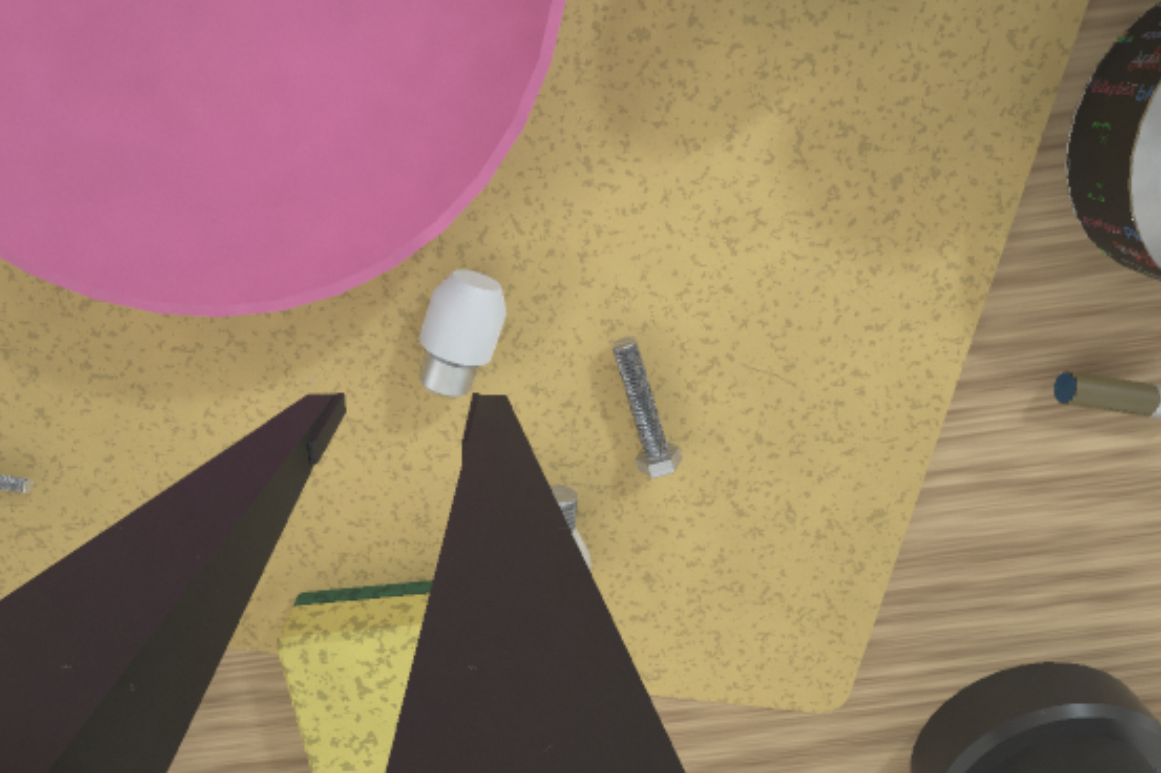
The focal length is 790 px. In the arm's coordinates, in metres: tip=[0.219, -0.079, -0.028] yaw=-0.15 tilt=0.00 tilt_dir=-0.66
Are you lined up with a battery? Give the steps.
Battery: pixel (1132, 398)
Spot straight below the gripper: (447, 304)
Error right in the image ≈ 0.206 m
Error up in the image ≈ -0.033 m
Image right, in the arm's axes = (cos(yaw), sin(yaw)) = (cos(-0.15), sin(-0.15)) = (0.989, -0.149)
Image up, in the arm's axes = (-sin(yaw), cos(yaw)) = (0.149, 0.989)
Move = error right × image right + error up × image up = 0.206 × (0.989, -0.149) + (-0.033) × (0.149, 0.989) = (0.199, -0.063) m
New position = tip + move = (0.219, -0.079) + (0.199, -0.063) = (0.418, -0.142) m
Length of the move = √(0.199² + (-0.063)²) = 0.209 m
Lined up (within 0.02 m)? 0.209 ≥ 0.02, so no
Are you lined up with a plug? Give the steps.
Plug: pixel (460, 332)
Spot straight below the gripper: (447, 304)
Error right in the image ≈ 0.003 m
Error up in the image ≈ -0.009 m
Image right, in the arm's axes = (cos(yaw), sin(yaw)) = (cos(-0.15), sin(-0.15)) = (0.989, -0.149)
Image up, in the arm's axes = (-sin(yaw), cos(yaw)) = (0.149, 0.989)
Move = error right × image right + error up × image up = 0.003 × (0.989, -0.149) + (-0.009) × (0.149, 0.989) = (0.002, -0.009) m
New position = tip + move = (0.219, -0.079) + (0.002, -0.009) = (0.221, -0.088) m
Length of the move = √(0.002² + (-0.009)²) = 0.009 m
Lined up (within 0.02 m)? 0.009 < 0.02, so yes
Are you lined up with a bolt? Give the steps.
Bolt: pixel (645, 412)
Spot straight below the gripper: (447, 304)
Error right in the image ≈ 0.057 m
Error up in the image ≈ -0.038 m
Image right, in the arm's axes = (cos(yaw), sin(yaw)) = (cos(-0.15), sin(-0.15)) = (0.989, -0.149)
Image up, in the arm's axes = (-sin(yaw), cos(yaw)) = (0.149, 0.989)
Move = error right × image right + error up × image up = 0.057 × (0.989, -0.149) + (-0.038) × (0.149, 0.989) = (0.051, -0.046) m
New position = tip + move = (0.219, -0.079) + (0.051, -0.046) = (0.270, -0.125) m
Length of the move = √(0.051² + (-0.046)²) = 0.069 m
Lined up (within 0.02 m)? 0.069 ≥ 0.02, so no
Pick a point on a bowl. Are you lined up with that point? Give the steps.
Bowl: pixel (213, 43)
Spot straight below the gripper: (447, 304)
Error right in the image ≈ -0.062 m
Error up in the image ≈ 0.067 m
Image right, in the arm's axes = (cos(yaw), sin(yaw)) = (cos(-0.15), sin(-0.15)) = (0.989, -0.149)
Image up, in the arm's axes = (-sin(yaw), cos(yaw)) = (0.149, 0.989)
Move = error right × image right + error up × image up = -0.062 × (0.989, -0.149) + 0.067 × (0.149, 0.989) = (-0.051, 0.076) m
New position = tip + move = (0.219, -0.079) + (-0.051, 0.076) = (0.168, -0.003) m
Length of the move = √((-0.051)² + 0.076²) = 0.092 m
Lined up (within 0.02 m)? 0.092 ≥ 0.02, so no
